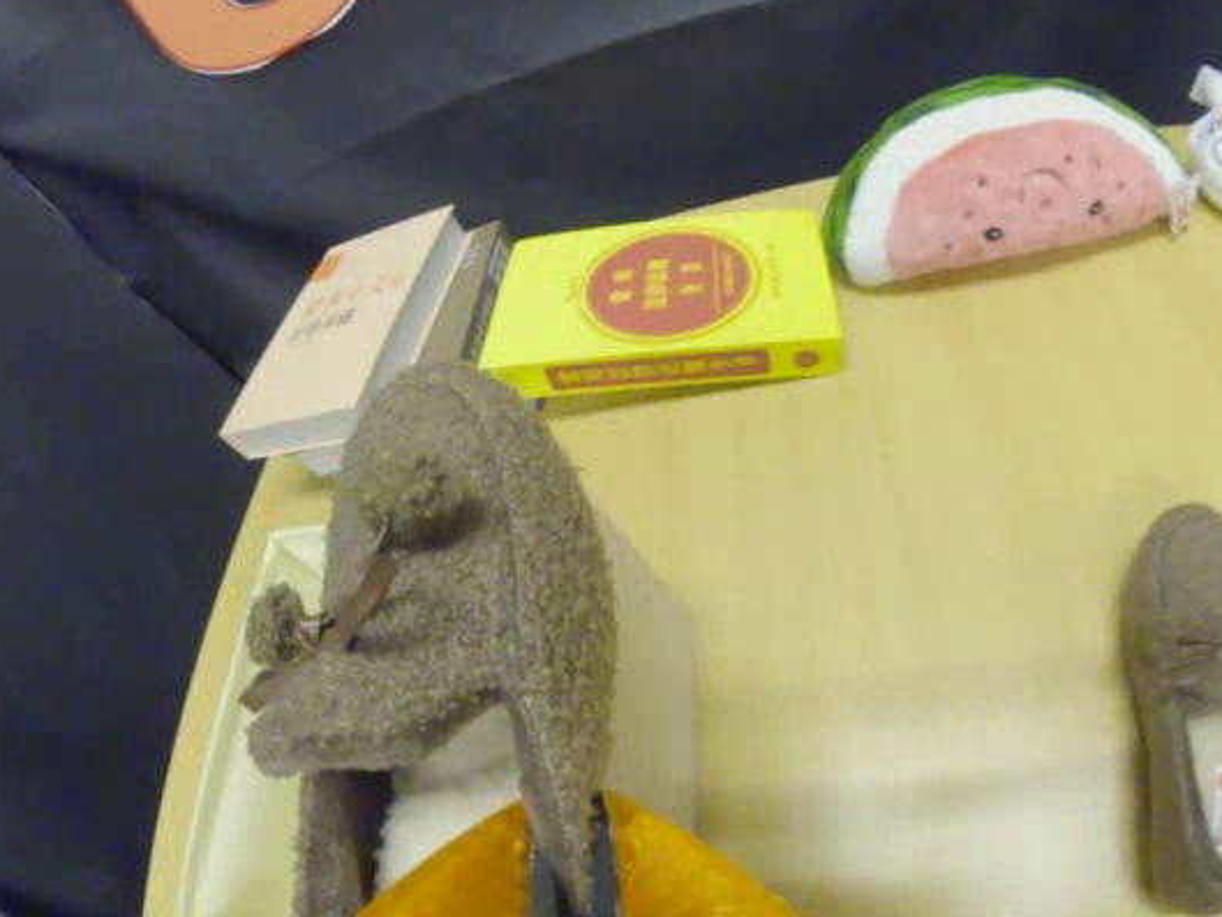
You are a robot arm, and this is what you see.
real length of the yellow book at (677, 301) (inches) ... 10.4
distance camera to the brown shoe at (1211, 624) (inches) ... 9.4
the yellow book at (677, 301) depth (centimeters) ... 54.2
